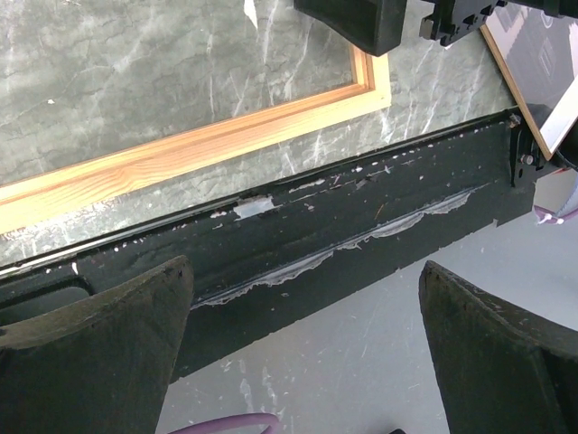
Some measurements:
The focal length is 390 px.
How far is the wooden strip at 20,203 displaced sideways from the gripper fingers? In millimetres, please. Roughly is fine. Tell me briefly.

About 159 millimetres to the left, I think.

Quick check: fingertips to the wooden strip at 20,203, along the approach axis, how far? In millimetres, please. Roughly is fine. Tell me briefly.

57 millimetres from the fingertips.

